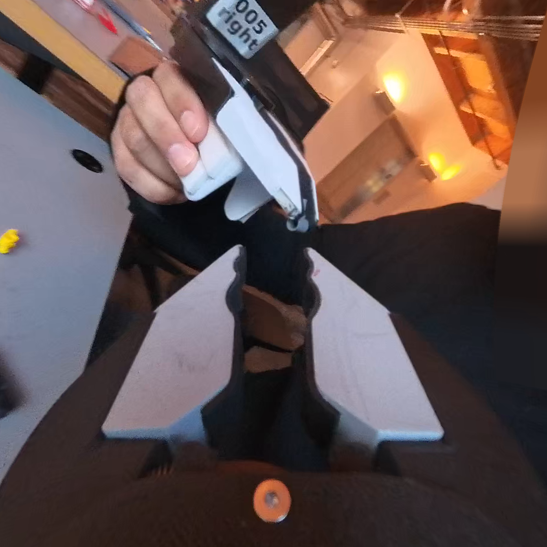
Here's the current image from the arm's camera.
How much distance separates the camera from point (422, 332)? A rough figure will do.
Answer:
0.27 metres
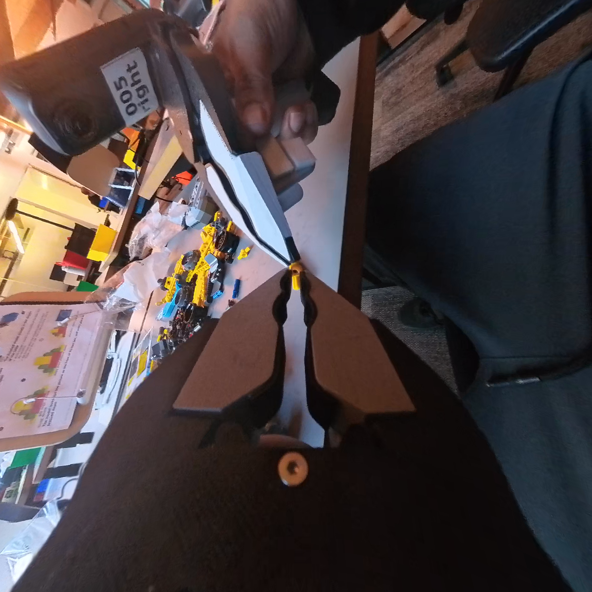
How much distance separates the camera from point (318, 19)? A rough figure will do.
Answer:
0.17 metres
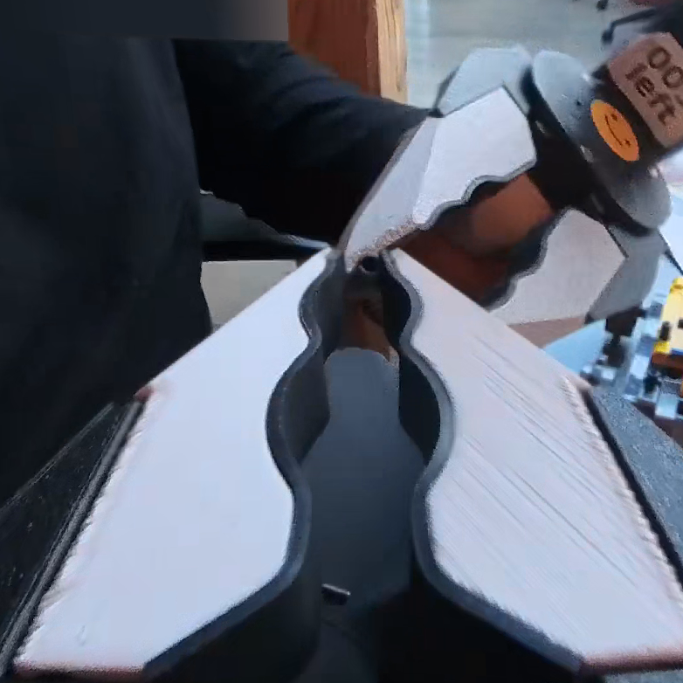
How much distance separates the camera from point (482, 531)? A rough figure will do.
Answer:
0.08 metres
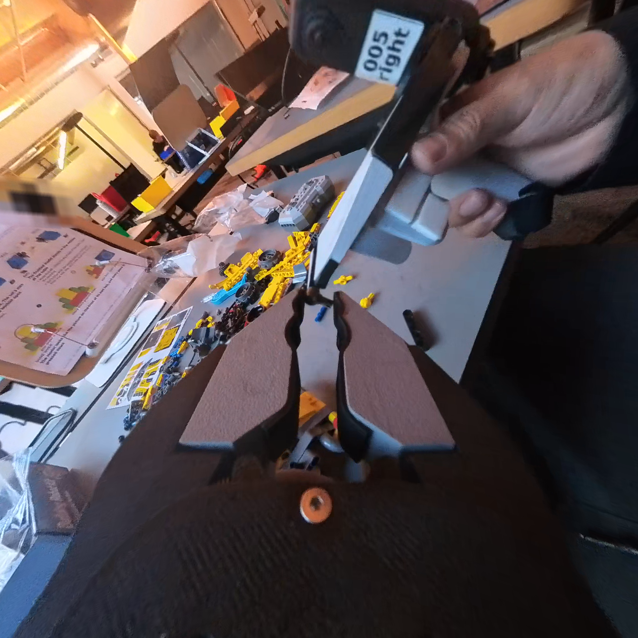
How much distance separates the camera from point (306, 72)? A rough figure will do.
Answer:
0.78 metres
